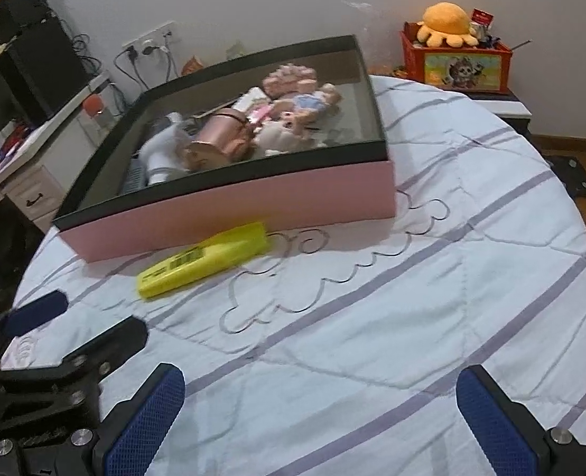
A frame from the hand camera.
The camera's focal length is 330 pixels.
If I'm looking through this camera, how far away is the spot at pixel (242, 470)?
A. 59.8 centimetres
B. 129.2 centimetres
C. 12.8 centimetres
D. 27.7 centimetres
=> C
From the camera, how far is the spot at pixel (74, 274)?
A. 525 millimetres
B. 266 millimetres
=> B
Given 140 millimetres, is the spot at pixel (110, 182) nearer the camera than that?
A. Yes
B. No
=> B
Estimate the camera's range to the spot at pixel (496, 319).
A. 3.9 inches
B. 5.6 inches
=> B
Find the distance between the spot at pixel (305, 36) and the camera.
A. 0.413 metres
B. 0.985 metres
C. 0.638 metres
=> B
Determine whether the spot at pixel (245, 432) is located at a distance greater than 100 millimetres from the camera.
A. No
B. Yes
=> B
